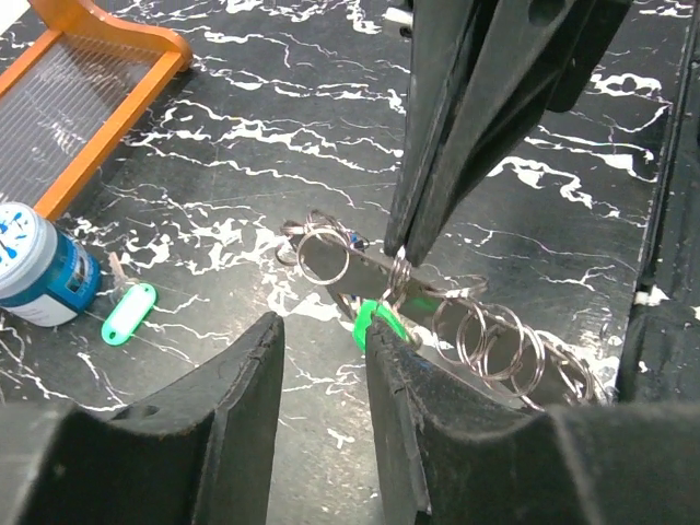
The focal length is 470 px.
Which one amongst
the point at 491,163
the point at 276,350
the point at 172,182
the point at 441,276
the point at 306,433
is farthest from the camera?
the point at 172,182

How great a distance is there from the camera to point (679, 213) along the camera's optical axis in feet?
1.036

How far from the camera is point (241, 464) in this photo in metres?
0.078

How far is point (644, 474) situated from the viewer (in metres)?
0.031

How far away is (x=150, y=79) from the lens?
42.5 cm

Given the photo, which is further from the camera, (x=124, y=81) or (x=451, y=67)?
(x=124, y=81)

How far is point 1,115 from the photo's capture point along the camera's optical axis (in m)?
0.448

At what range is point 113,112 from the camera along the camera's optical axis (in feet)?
1.400

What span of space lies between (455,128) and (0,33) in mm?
652

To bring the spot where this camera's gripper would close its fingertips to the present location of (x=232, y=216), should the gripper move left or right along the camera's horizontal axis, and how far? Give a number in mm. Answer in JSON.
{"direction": "left", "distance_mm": 83}

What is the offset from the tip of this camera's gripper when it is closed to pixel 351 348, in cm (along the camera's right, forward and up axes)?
(0.9, 15.1, -3.5)

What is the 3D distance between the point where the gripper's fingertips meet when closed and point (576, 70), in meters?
0.120

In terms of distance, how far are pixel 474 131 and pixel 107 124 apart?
14.68 inches

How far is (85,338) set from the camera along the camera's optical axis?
0.329 metres

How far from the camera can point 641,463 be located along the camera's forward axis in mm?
31

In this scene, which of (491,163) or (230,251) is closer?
(491,163)

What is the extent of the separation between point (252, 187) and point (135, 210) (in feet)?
0.330

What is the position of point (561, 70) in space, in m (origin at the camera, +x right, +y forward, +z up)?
(0.070, 0.159, 0.063)

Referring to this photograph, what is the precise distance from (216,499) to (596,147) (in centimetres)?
36.5

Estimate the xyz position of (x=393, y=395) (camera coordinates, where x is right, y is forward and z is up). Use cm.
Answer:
(0.8, 8.5, -2.4)

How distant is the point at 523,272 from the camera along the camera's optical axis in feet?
1.012

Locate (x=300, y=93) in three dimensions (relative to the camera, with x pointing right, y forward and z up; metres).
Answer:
(-0.044, 0.419, 0.150)

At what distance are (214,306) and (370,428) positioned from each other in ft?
0.444

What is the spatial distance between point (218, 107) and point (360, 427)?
1.010 feet

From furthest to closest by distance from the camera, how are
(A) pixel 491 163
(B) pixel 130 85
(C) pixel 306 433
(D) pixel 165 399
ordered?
(B) pixel 130 85 → (C) pixel 306 433 → (A) pixel 491 163 → (D) pixel 165 399

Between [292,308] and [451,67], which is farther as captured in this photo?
[292,308]

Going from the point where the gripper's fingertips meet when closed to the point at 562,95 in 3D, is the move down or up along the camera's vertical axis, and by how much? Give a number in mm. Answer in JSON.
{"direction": "up", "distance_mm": 79}
